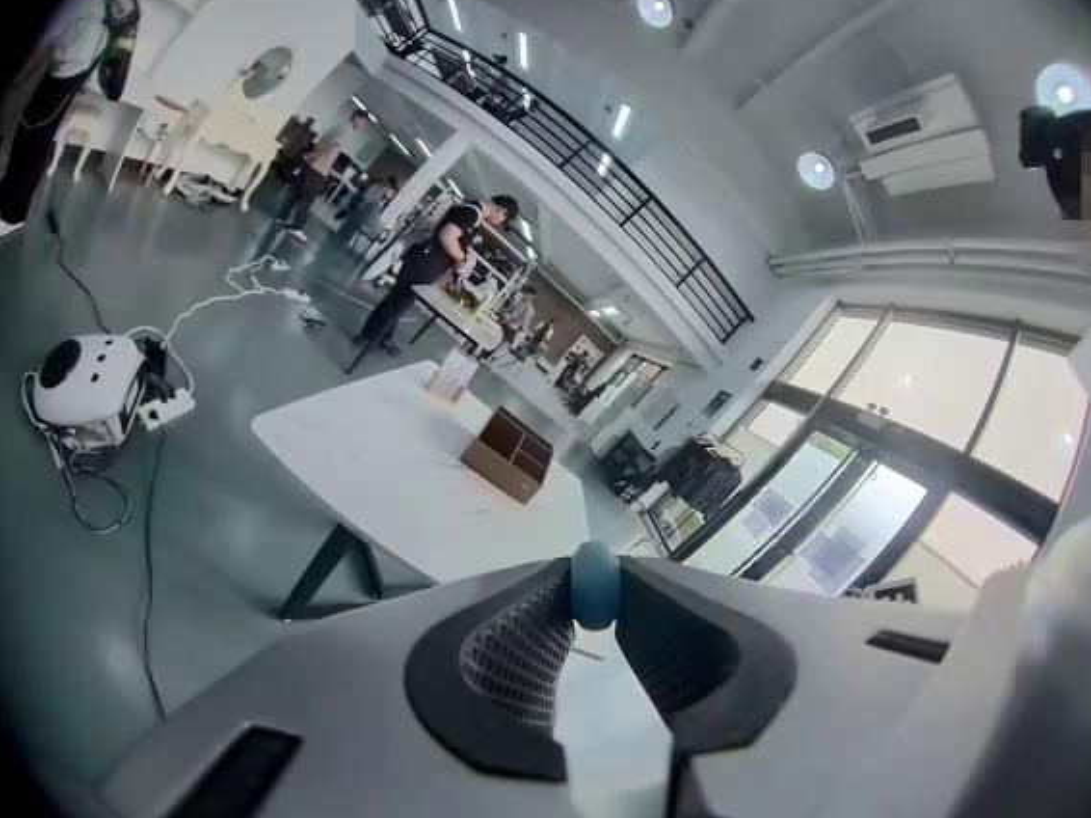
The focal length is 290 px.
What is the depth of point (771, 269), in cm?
434.3
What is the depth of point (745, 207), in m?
3.827
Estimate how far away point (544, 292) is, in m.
5.633
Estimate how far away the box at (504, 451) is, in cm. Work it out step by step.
True size ~ 20.2 cm
Edge pixels: (480, 433), (542, 479)
Size in the image = sqrt((542 - 480)**2 + (479 - 433)**2) = 77 px
Depth = focal length * true size / size in the image = 290 * 20.2 / 77 = 76.1 cm
